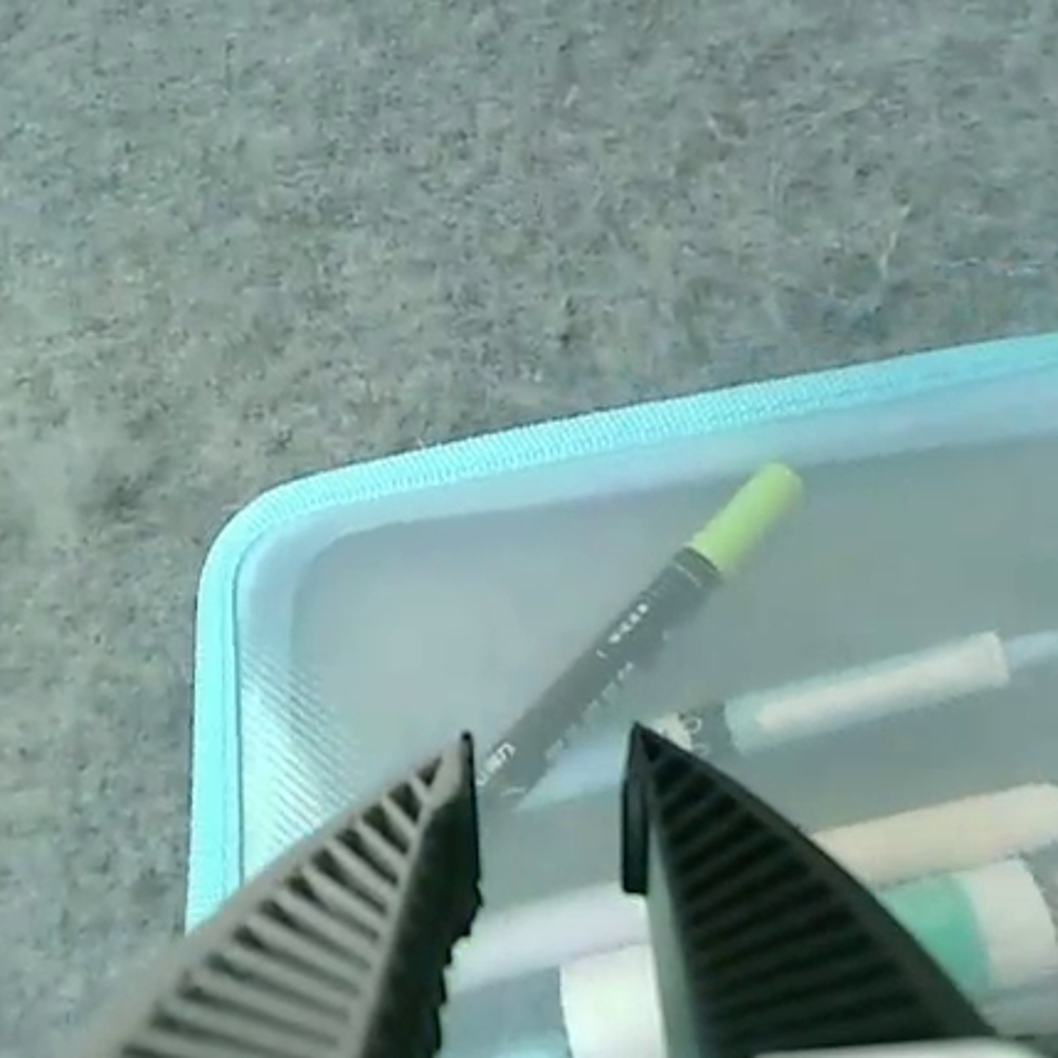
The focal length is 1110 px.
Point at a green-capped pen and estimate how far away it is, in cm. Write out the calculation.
Position in the image: (652, 617)
Edge pixels: (498, 782), (791, 469)
Apparent size = sqrt((791 - 498)**2 + (782 - 469)**2) = 429 px
Real size ~ 6.7 cm
Depth = focal length * real size / apparent size = 1110 * 6.7 / 429 = 17.3 cm
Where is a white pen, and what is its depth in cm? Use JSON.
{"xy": [874, 691], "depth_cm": 16.7}
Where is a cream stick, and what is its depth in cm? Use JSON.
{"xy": [945, 827], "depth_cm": 15.9}
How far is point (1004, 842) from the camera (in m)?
0.157
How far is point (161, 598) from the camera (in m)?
0.225
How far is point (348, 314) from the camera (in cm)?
23.6
